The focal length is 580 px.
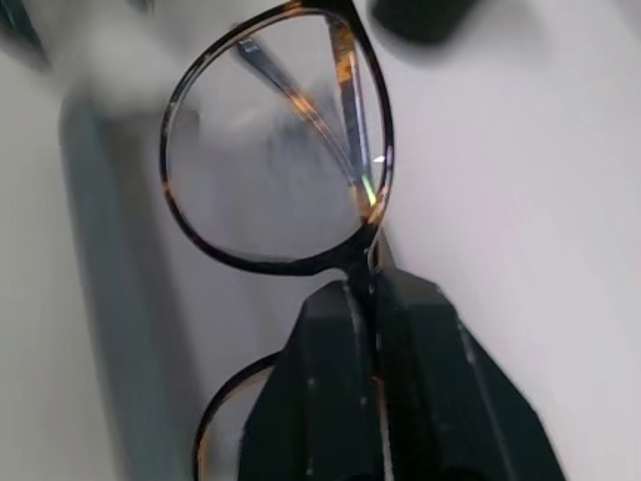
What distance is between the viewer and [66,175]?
222 mm

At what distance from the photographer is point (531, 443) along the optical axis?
6.3cm

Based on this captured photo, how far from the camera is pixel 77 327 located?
0.20 meters

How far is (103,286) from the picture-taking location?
8.14 inches

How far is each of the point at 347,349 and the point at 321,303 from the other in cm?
1.4

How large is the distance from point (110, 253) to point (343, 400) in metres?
0.17

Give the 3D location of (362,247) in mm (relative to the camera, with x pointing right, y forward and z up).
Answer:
(8, 106, -1)

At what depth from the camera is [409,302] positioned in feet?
0.26

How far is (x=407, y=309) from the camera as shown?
0.08 m

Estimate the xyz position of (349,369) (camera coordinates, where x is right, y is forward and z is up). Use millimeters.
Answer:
(3, 68, -15)

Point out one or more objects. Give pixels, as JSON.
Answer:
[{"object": "thin black wire-framed glasses", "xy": [277, 161]}]

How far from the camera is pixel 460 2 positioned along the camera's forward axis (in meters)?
0.31

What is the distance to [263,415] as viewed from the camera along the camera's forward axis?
65 millimetres
